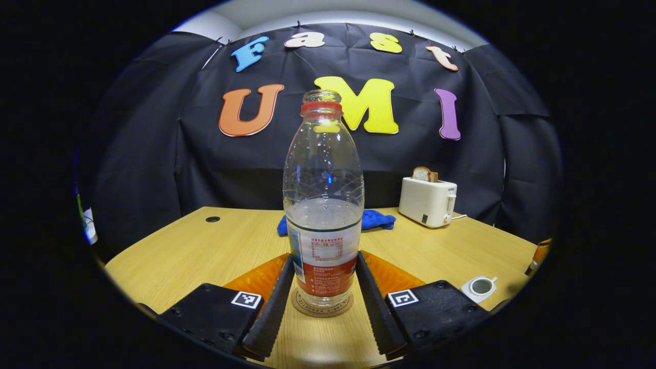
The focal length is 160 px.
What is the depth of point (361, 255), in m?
0.13
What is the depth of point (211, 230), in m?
0.36
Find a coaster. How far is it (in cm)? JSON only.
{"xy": [321, 306], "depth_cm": 12.1}
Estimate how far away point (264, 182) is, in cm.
56.4
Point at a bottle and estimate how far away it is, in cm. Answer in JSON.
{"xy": [323, 205], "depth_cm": 9.4}
